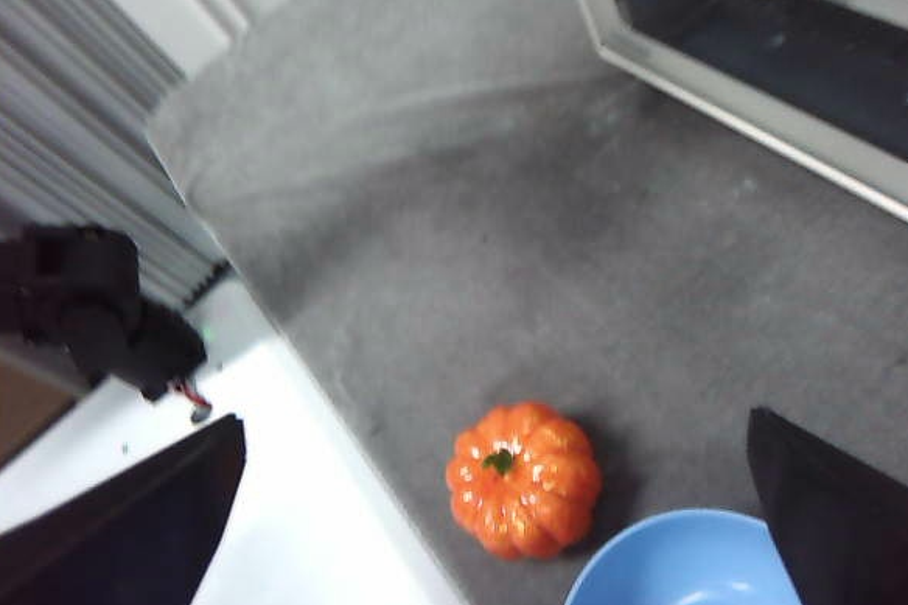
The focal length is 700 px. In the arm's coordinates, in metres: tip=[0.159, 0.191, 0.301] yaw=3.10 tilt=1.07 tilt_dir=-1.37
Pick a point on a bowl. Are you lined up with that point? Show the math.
Bowl: at (686, 579)
Going straight down, the gripper lands: below the picture
Error right in the picture: about -0.011 m
Error up in the picture: about 0.034 m
Picture right, in the arm's axes = (cos(yaw), sin(yaw)) = (cos(3.10), sin(3.10)) = (-0.999, 0.042)
Picture up, in the arm's axes = (-sin(yaw), cos(yaw)) = (-0.042, -0.999)
Move = error right * picture right + error up * picture up = -0.011 * (-0.999, 0.042) + 0.034 * (-0.042, -0.999) = (0.010, -0.034) m
Target = tip + move = (0.159, 0.191) + (0.010, -0.034) = (0.169, 0.157) m
Distance to move = sqrt(0.010^2 + (-0.034)^2) = 0.035 m
Lined up (within 0.02 m)? 0.035 >= 0.02, so no
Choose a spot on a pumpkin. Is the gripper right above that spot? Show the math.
Pumpkin: at (523, 478)
Going straight down, the gripper lands: below the picture
Error right in the picture: about -0.079 m
Error up in the picture: about 0.079 m
Picture right, in the arm's axes = (cos(yaw), sin(yaw)) = (cos(3.10), sin(3.10)) = (-0.999, 0.042)
Picture up, in the arm's axes = (-sin(yaw), cos(yaw)) = (-0.042, -0.999)
Move = error right * picture right + error up * picture up = -0.079 * (-0.999, 0.042) + 0.079 * (-0.042, -0.999) = (0.076, -0.082) m
Target = tip + move = (0.159, 0.191) + (0.076, -0.082) = (0.235, 0.109) m
Distance to move = sqrt(0.076^2 + (-0.082)^2) = 0.112 m
Lined up (within 0.02 m)? 0.112 >= 0.02, so no
